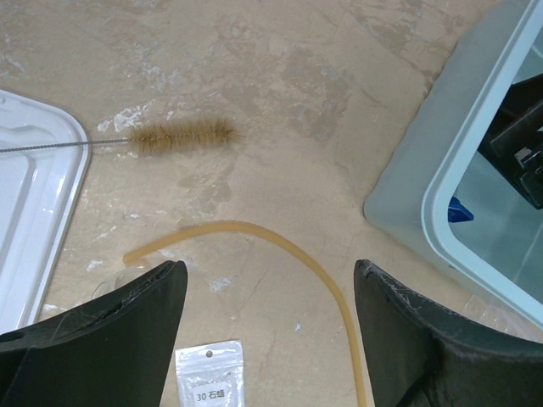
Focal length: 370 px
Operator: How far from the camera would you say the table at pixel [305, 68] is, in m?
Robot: 0.355 metres
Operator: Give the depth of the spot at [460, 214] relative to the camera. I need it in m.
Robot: 0.345 metres
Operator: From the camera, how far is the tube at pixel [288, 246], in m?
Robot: 0.350 metres
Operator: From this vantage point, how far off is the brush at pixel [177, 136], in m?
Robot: 0.325 metres
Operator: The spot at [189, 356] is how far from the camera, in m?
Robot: 0.325 metres
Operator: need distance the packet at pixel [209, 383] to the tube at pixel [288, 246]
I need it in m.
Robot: 0.142 metres
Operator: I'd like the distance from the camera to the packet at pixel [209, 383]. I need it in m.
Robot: 0.328 metres
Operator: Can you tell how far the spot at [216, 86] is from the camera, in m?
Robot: 0.335 metres
